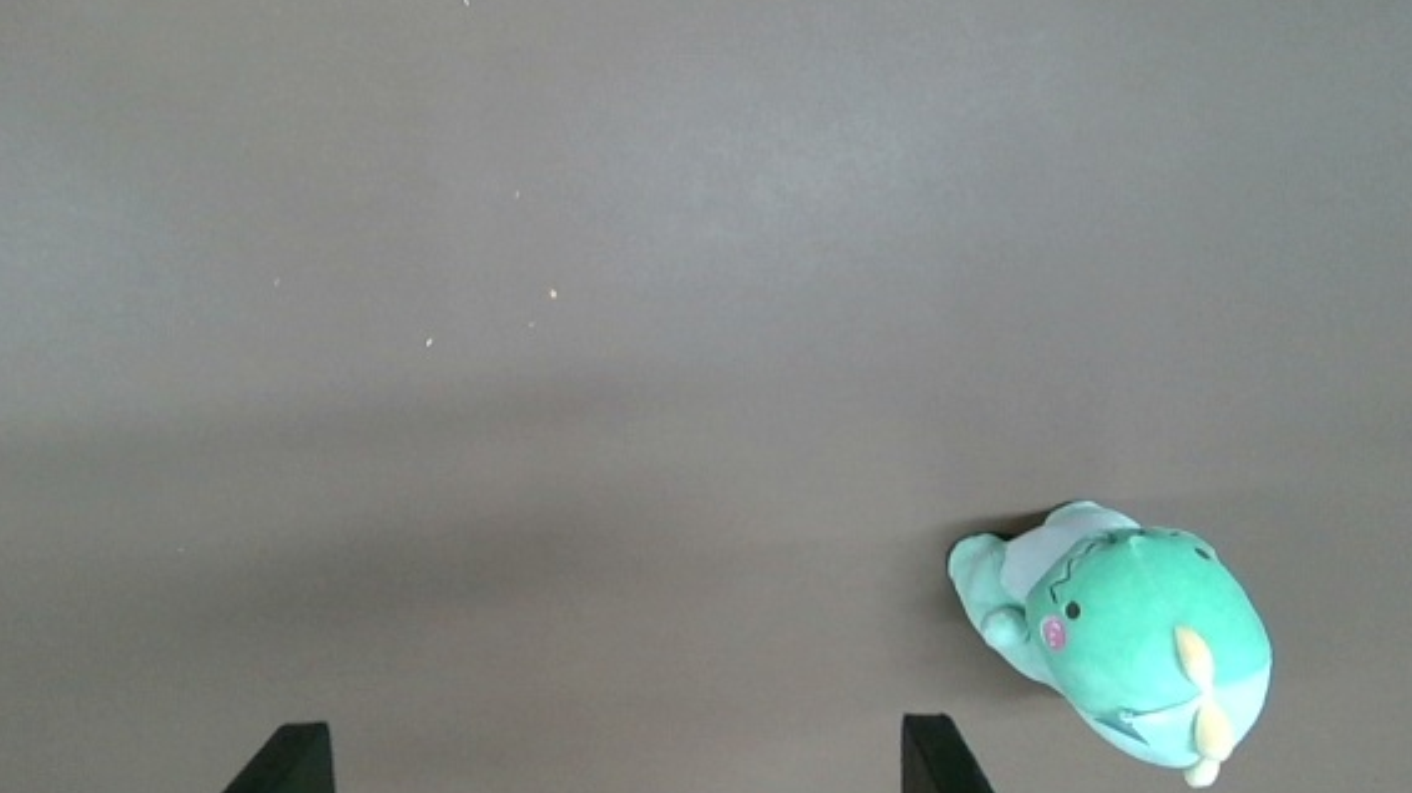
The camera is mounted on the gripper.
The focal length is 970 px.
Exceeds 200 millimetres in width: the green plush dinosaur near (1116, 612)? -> Nope.
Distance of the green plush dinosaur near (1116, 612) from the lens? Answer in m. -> About 0.444 metres.
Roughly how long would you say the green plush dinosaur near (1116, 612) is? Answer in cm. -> About 14.9 centimetres.
